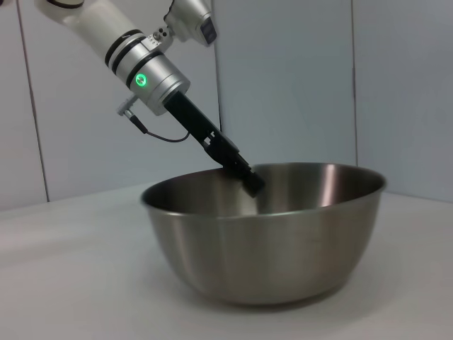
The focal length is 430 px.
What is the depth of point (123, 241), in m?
0.545
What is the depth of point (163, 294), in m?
0.386
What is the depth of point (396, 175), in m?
0.660
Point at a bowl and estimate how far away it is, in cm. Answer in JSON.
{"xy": [284, 246], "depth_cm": 30.2}
